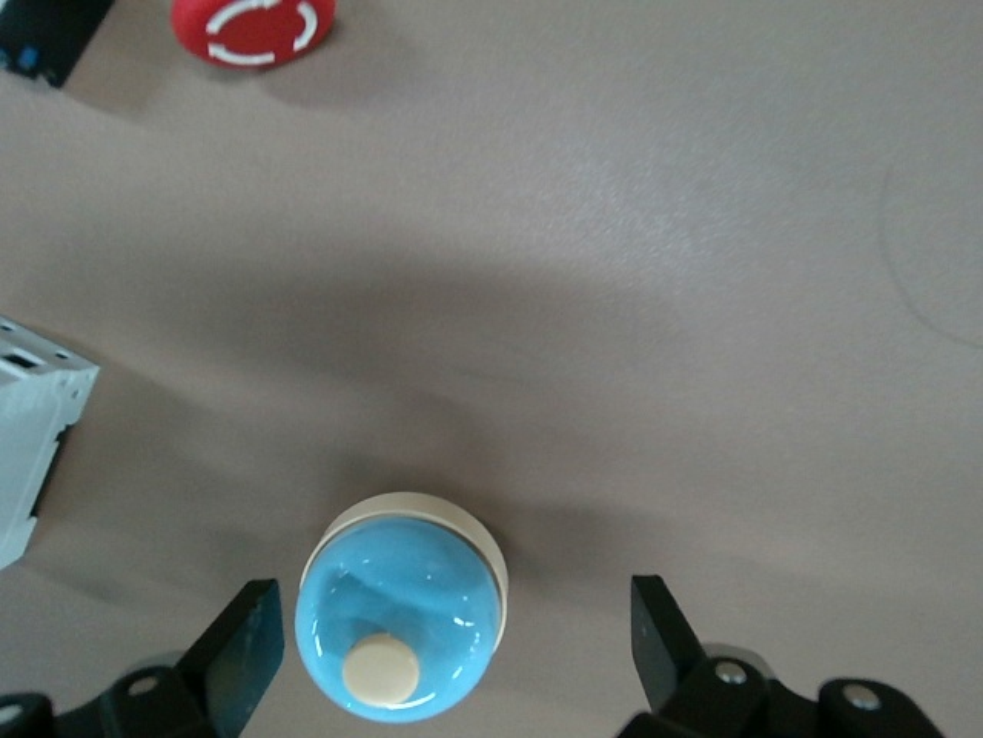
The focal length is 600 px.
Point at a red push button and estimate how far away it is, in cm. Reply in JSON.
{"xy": [243, 34], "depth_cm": 14.2}
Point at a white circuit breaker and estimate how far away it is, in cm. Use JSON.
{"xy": [46, 380], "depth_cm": 15.9}
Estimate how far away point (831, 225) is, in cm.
16.5
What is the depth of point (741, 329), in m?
0.17
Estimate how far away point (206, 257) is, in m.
0.17
